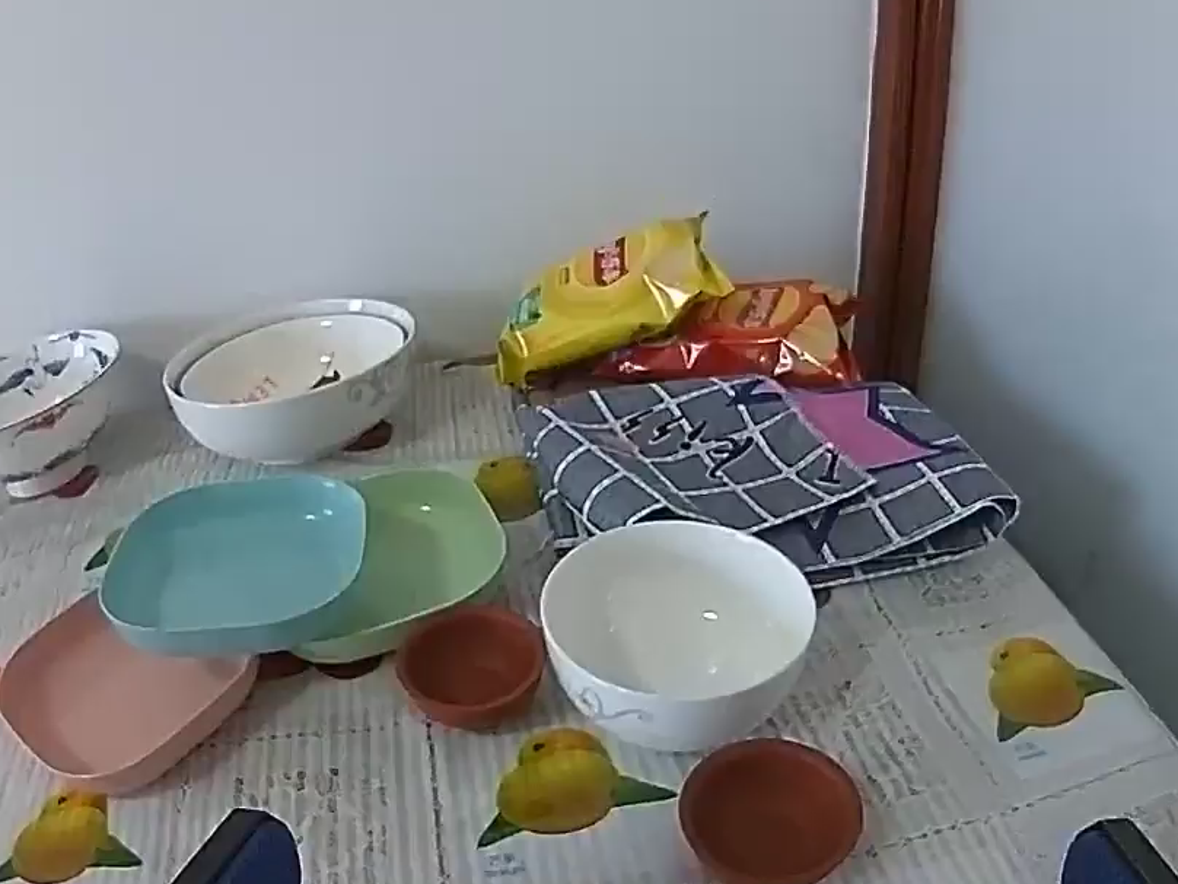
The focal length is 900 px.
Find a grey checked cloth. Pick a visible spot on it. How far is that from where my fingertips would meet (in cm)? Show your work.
Where the fingertips would meet: pixel (690, 812), depth: about 12.9 cm
Grey checked cloth: pixel (855, 482), depth: about 53.1 cm
Forward = object depth - fingertip depth = 53.1 - 12.9 = 40.2 cm
Right of the fingertips: about 10.2 cm
Down from the fingertips: about -8.6 cm
Straight-line distance = sqrt(forward^2 + right^2 + down^2) = sqrt(40.2^2 + 10.2^2 + (-8.6)^2) = 42.4 cm
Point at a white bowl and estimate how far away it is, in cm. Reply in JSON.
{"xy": [677, 632], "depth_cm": 43.4}
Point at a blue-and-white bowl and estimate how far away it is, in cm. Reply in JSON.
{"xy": [21, 422], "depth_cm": 49.7}
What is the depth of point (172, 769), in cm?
37.6
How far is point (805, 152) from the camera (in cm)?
75.7
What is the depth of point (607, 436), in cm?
55.0
